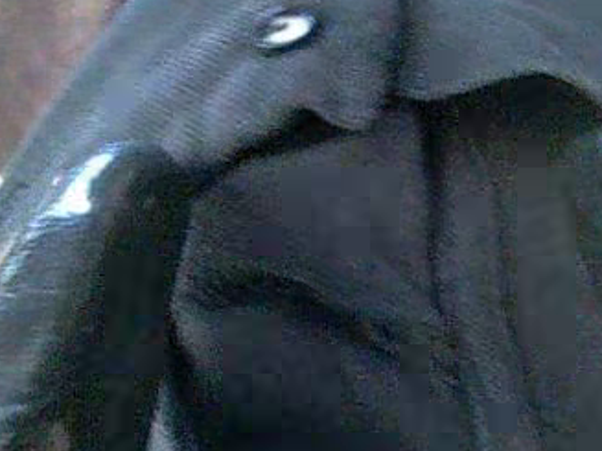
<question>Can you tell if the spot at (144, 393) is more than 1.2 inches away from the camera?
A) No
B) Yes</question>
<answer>B</answer>
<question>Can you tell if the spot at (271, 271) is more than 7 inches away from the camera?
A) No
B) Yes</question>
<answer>A</answer>
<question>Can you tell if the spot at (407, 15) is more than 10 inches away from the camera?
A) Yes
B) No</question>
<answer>B</answer>
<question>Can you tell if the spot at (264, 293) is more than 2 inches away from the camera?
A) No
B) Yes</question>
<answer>B</answer>
